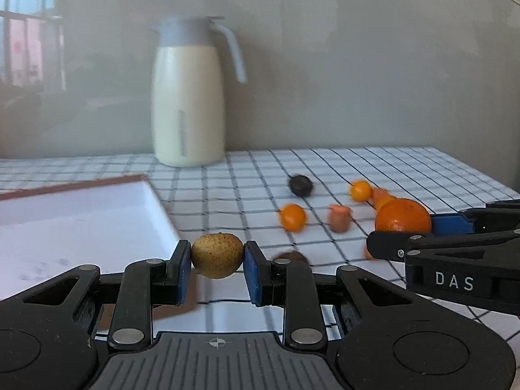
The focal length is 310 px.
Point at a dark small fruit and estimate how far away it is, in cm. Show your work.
Position in the image: (300, 185)
Opposite edges: (288, 181), (312, 189)
Size in the image = √((312 − 288)² + (189 − 181)²) = 25 px
Physical size ≈ 3.7 cm
Depth = focal length × physical size / size in the image = 310 × 3.7 / 25 = 45.9 cm
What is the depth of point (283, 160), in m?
0.583
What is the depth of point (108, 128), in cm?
62.5
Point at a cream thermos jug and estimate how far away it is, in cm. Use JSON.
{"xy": [187, 76], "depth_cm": 49.3}
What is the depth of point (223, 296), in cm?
24.8
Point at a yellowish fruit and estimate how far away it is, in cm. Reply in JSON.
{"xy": [217, 254], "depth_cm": 14.1}
